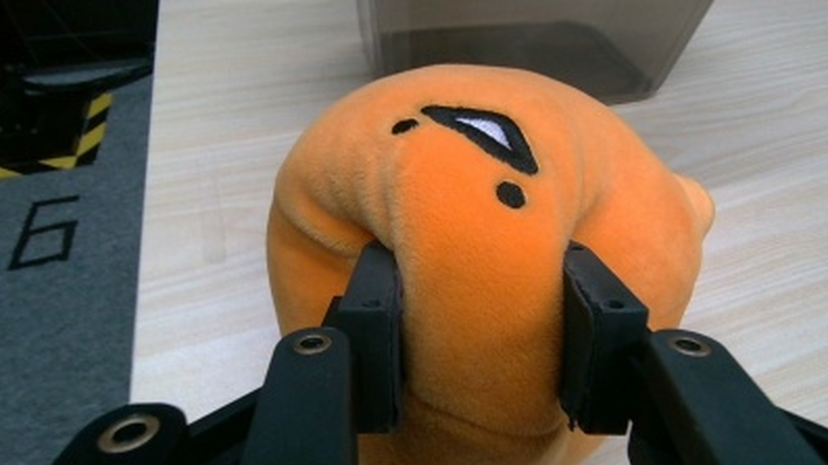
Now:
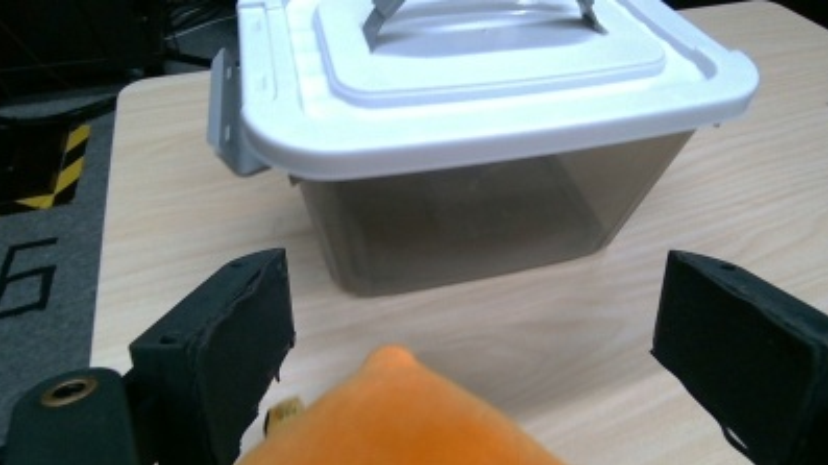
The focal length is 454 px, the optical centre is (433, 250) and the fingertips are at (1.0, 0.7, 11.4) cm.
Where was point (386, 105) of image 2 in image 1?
out of view
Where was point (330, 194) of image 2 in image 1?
out of view
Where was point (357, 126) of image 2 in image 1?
out of view
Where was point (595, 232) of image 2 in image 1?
[639, 80]
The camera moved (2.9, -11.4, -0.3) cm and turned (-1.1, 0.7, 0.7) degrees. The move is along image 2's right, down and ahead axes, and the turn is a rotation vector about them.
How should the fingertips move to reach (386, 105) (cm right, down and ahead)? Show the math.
Same point in image 1: out of view, so can't triangulate
Estimated depth: about 18.5 cm
Right of the camera = (x - centre x) * depth / focal length = (386 - 433) * 18.5 / 454 = -1.9 cm
Down from the camera = (y - centre y) * depth / focal length = (105 - 250) * 18.5 / 454 = -5.9 cm
From the fingertips = (right, down, depth) - fingertips = (-1.9, -5.9, 18.5) - (1.0, 0.7, 11.4) = (-2.9, -6.6, 7.1) cm
Between the fingers? no
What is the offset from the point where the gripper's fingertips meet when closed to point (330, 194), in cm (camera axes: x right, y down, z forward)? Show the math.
Same point in image 1: out of view, so can't triangulate
Estimated depth: about 20.1 cm
Right of the camera = (x - centre x) * depth / focal length = (330 - 433) * 20.1 / 454 = -4.6 cm
Down from the camera = (y - centre y) * depth / focal length = (194 - 250) * 20.1 / 454 = -2.5 cm
From the fingertips = (right, down, depth) - fingertips = (-4.6, -2.5, 20.1) - (1.0, 0.7, 11.4) = (-5.6, -3.2, 8.7) cm
Between the fingers? no
